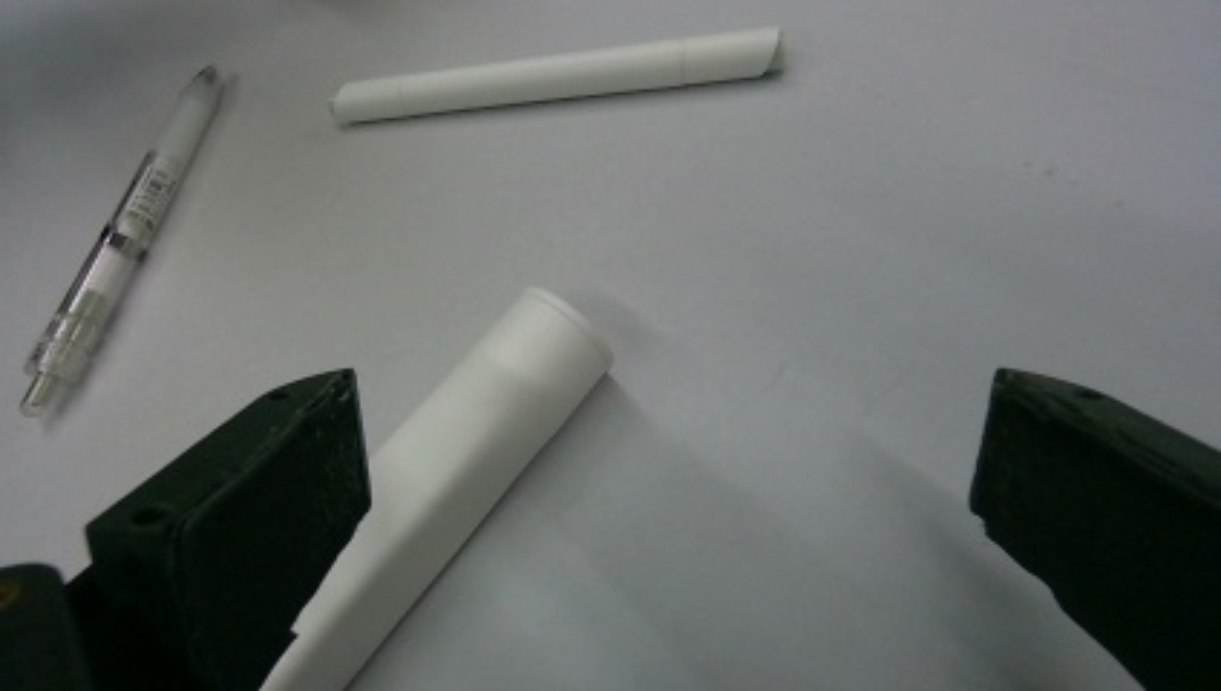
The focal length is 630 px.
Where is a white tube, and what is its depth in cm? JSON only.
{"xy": [727, 56], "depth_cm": 17.4}
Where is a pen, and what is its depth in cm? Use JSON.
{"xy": [56, 367], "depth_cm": 17.3}
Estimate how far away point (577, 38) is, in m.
0.210
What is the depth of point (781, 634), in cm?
10.5
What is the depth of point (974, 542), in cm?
10.6
